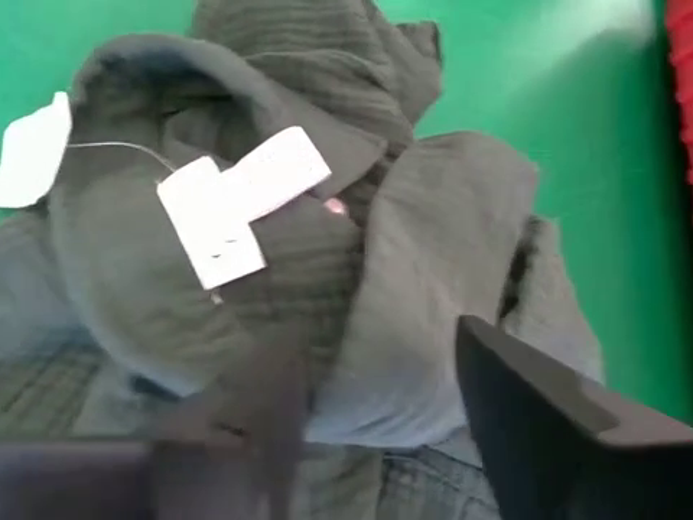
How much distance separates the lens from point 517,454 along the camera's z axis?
78 millimetres

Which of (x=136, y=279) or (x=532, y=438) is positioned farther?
(x=136, y=279)

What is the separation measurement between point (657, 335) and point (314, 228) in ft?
0.97

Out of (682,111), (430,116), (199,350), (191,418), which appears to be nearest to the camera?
(191,418)

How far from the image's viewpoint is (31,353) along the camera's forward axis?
6.46 inches

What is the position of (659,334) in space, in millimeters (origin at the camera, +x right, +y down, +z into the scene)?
(220, 52, 328)

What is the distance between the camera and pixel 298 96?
18.6 cm

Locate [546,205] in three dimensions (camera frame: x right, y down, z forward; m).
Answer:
(0.128, -0.035, 0.300)

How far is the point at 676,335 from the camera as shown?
0.34 m

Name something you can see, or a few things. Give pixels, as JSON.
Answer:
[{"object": "collar", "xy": [387, 327]}]

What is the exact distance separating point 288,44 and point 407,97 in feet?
0.19

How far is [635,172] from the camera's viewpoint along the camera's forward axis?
34.4 cm

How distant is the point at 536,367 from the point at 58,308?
15.8 centimetres

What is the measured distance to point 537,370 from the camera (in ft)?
0.24

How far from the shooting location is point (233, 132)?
0.585 feet

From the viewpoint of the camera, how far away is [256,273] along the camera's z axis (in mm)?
146
